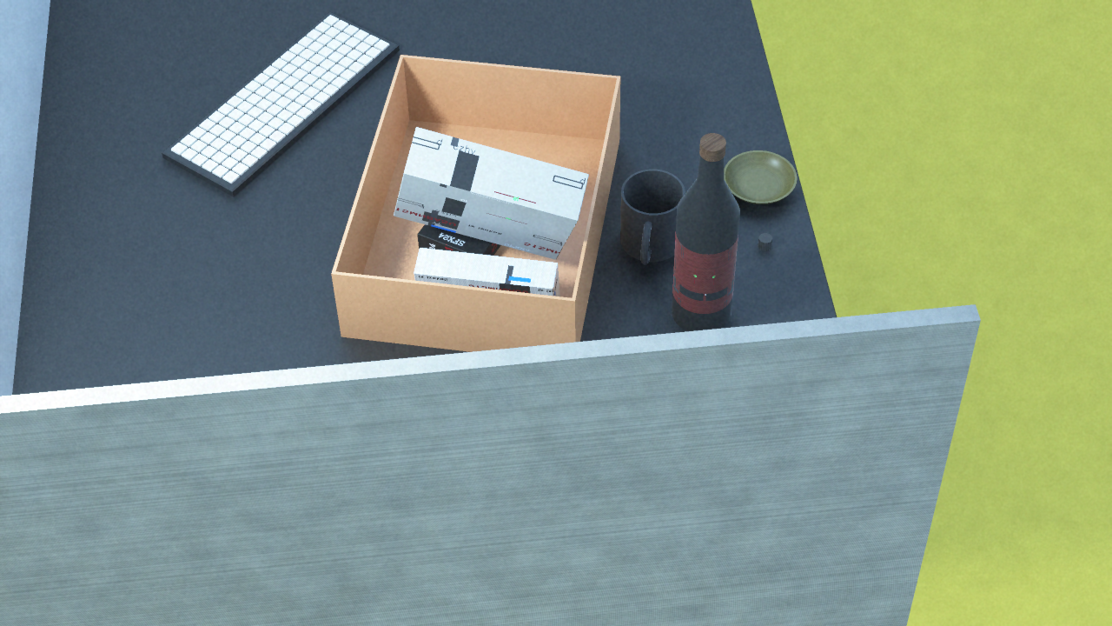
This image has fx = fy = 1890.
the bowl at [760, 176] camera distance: 256 cm
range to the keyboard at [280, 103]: 265 cm
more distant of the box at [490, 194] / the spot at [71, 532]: The box at [490, 194]
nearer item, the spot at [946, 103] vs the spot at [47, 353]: The spot at [47, 353]
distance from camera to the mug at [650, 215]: 240 cm
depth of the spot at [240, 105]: 265 cm
